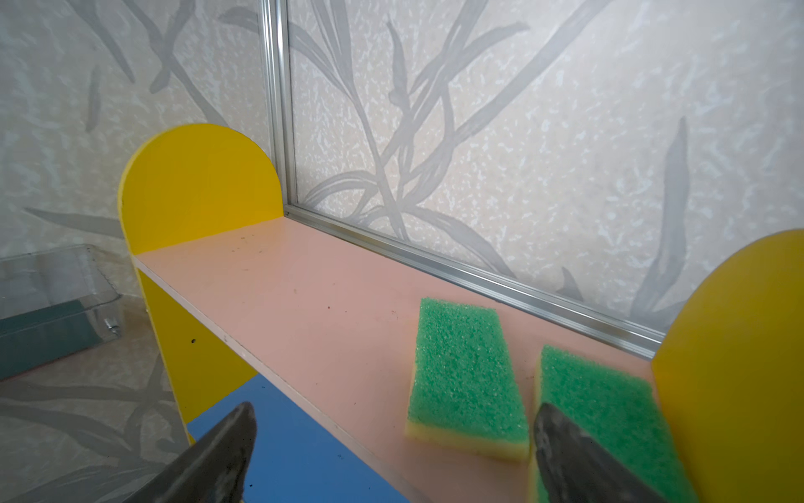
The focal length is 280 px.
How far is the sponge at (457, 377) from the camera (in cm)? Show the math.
Physical size ≈ 6.5 cm
Edges: (413, 372), (516, 385)
Size in the image = √((516 - 413)² + (385 - 372)²) = 104 px
Distance = focal length · physical size / size in the image = 280 · 6.5 / 104 = 17.5 cm
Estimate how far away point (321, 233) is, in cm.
42.4
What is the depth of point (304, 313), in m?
0.258
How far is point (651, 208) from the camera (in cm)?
29.5
